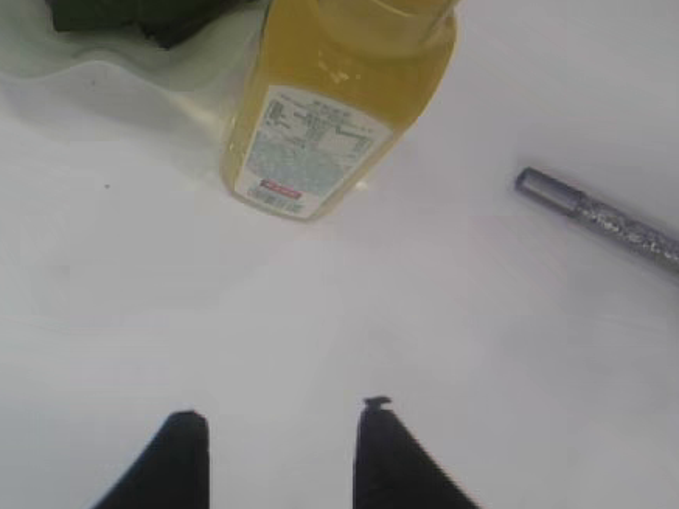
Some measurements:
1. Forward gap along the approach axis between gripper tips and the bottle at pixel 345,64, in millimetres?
135 millimetres.
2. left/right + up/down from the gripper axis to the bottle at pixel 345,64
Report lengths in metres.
Right 0.020 metres / up 0.047 metres.
